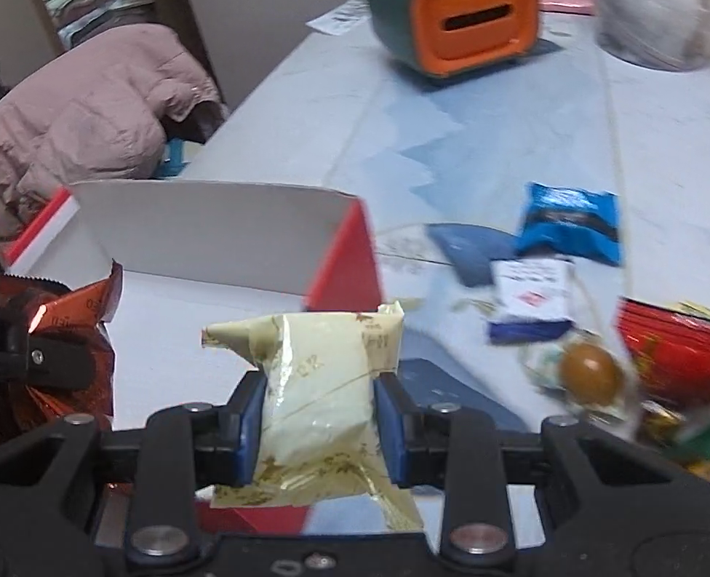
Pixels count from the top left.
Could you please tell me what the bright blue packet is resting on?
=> The bright blue packet is resting on the table.
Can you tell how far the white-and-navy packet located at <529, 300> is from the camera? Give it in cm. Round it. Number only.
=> 37
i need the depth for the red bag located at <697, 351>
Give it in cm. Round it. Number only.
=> 26
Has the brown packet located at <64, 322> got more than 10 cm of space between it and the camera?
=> Yes
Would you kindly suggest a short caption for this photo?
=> Gripper holding a wrapped snack
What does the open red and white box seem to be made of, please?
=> Cardboard
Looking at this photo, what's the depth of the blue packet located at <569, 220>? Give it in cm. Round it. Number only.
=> 41
